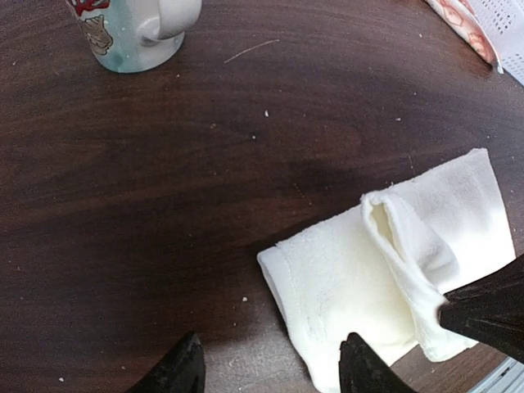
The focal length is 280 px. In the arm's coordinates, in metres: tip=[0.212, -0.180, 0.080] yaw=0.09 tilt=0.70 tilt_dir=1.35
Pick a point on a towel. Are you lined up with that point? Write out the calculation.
Towel: pixel (370, 272)
Where the gripper would land, going straight down: (242, 315)
Error right in the image ≈ 0.081 m
Error up in the image ≈ 0.026 m
Image right, in the arm's axes = (cos(yaw), sin(yaw)) = (cos(0.09), sin(0.09)) = (0.996, 0.090)
Image up, in the arm's axes = (-sin(yaw), cos(yaw)) = (-0.090, 0.996)
Move = error right × image right + error up × image up = 0.081 × (0.996, 0.090) + 0.026 × (-0.090, 0.996) = (0.078, 0.033) m
Target = tip + move = (0.212, -0.180) + (0.078, 0.033) = (0.290, -0.147) m
Distance to move = √(0.078² + 0.033²) = 0.085 m
Lined up (within 0.02 m)? 0.085 ≥ 0.02, so no
